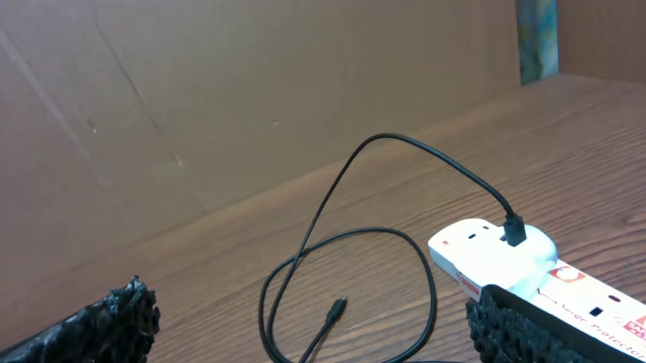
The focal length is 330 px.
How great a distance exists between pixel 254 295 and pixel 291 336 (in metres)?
0.086

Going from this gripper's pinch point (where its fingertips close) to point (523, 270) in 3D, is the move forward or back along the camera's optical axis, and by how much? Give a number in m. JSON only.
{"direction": "forward", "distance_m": 0.140}

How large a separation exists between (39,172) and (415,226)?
0.642 meters

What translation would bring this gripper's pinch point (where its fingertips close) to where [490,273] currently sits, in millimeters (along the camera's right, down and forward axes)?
(127, 35, 148)

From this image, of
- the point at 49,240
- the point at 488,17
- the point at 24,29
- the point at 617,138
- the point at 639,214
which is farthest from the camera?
the point at 49,240

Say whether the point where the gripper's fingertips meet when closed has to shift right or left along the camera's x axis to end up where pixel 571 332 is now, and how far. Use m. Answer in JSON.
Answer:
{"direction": "right", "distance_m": 0.050}

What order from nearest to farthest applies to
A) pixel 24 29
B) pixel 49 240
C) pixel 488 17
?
pixel 24 29 → pixel 488 17 → pixel 49 240

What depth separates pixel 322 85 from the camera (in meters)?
0.588

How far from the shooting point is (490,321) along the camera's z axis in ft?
0.288

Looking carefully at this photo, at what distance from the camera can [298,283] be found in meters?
0.382

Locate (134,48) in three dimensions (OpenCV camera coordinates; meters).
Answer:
(-0.301, -0.213, 0.527)

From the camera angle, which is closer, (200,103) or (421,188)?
(421,188)

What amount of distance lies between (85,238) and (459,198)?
0.675 metres

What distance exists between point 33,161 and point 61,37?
0.728 ft

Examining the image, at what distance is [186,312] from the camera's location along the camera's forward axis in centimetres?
40.7

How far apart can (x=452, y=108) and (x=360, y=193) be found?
0.923 feet

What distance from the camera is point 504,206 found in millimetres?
237

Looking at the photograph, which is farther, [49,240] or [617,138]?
[49,240]

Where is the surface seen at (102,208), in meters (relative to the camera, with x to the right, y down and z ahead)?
(-0.411, 0.053, 0.614)

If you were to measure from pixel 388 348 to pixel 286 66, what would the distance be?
0.465 m

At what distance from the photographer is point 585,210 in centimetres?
32.8

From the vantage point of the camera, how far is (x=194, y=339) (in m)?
0.362

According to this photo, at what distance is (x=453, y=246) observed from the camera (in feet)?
1.021

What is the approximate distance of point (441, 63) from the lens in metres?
0.603

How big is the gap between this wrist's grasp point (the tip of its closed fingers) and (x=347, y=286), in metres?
0.270

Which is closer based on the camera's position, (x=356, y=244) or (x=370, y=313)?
(x=370, y=313)

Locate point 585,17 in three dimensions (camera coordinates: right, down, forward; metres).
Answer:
(0.451, -0.276, 0.551)
